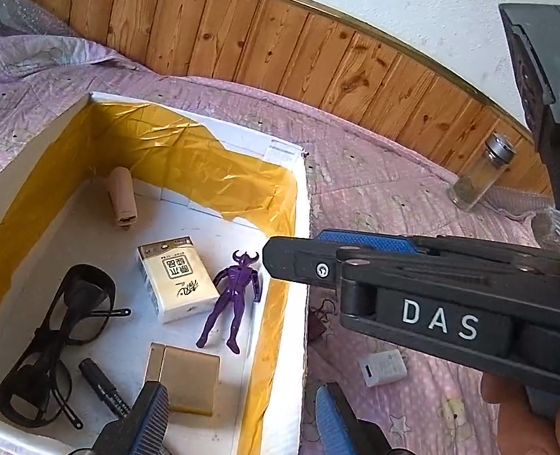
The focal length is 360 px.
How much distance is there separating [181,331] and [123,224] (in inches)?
5.36

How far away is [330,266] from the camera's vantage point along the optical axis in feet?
0.436

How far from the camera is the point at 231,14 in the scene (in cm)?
58.6

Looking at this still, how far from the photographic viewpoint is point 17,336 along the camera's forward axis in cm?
22.9

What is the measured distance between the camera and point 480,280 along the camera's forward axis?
0.077 meters

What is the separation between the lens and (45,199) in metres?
0.280

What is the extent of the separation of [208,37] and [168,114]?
15.51 inches

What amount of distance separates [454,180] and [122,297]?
2.456 ft

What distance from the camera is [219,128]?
0.336m

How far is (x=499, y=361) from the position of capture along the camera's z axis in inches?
2.58

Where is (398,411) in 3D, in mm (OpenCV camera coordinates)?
(128, 181, 316)

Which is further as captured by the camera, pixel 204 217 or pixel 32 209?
pixel 204 217

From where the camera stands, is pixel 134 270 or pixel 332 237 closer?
pixel 332 237

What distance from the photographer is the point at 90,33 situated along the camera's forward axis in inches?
22.94

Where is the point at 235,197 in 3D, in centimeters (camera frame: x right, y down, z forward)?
(-4.8, -3.4, 39.1)

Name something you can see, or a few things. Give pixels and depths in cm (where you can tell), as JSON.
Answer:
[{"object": "tan tube", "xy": [123, 188], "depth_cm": 34.4}, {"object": "glass jar", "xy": [483, 171]}, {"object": "box", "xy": [116, 281], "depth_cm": 30.5}, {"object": "pen", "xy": [105, 383], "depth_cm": 22.5}]

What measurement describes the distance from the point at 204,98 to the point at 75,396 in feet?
1.789

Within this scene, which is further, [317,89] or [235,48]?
[317,89]
